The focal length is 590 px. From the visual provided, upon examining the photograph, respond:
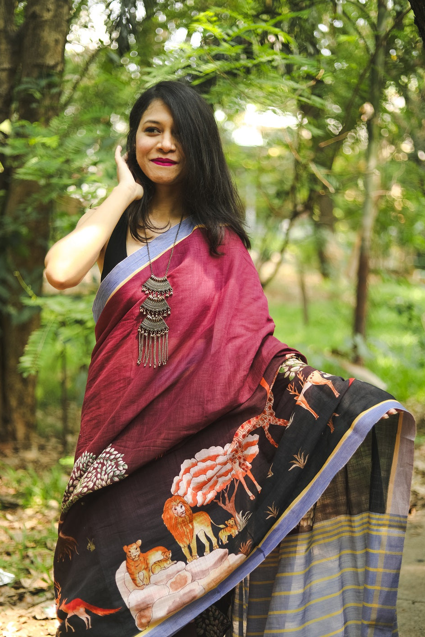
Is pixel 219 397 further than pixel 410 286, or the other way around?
pixel 410 286

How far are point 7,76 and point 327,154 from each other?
2104mm

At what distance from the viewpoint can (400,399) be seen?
501cm

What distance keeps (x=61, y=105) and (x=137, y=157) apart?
1859 millimetres

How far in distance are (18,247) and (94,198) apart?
3.22 feet

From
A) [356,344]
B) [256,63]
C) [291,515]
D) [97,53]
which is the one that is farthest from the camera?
[356,344]

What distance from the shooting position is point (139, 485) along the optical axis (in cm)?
162

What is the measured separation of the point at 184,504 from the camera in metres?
1.62

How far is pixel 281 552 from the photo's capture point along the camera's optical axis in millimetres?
1665

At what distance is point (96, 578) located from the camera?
158cm

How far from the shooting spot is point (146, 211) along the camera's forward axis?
1.88 metres

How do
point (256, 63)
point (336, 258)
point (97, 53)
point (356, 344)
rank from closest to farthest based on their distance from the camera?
1. point (256, 63)
2. point (97, 53)
3. point (356, 344)
4. point (336, 258)

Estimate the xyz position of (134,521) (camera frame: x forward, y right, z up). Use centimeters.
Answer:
(159, -21, -55)

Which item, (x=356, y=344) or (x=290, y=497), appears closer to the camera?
(x=290, y=497)

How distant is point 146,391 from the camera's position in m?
1.64

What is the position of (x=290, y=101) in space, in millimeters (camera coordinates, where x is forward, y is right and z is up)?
(3014, 400, 1109)

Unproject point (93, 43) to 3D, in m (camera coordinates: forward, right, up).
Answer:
(3.52, -0.71, 1.64)

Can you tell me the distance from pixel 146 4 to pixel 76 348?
1.83 metres

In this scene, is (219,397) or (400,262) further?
(400,262)

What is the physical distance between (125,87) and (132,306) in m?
2.08

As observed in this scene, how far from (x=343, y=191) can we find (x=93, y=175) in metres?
2.00

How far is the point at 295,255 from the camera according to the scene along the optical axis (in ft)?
23.6

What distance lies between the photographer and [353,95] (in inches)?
135
